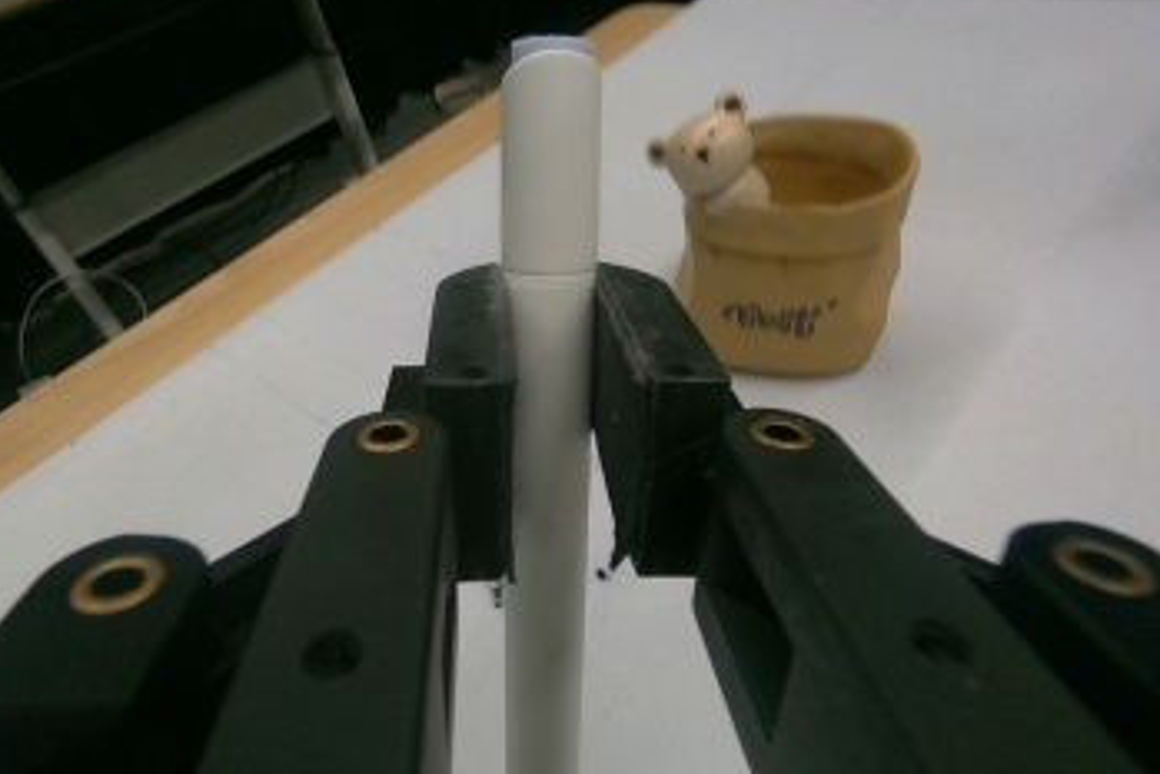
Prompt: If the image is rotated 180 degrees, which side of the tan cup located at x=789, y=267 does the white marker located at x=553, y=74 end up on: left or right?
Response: Right

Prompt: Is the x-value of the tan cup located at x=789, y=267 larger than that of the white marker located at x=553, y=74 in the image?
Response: Yes

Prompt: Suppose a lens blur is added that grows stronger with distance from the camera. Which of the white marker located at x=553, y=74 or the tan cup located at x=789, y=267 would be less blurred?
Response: The white marker

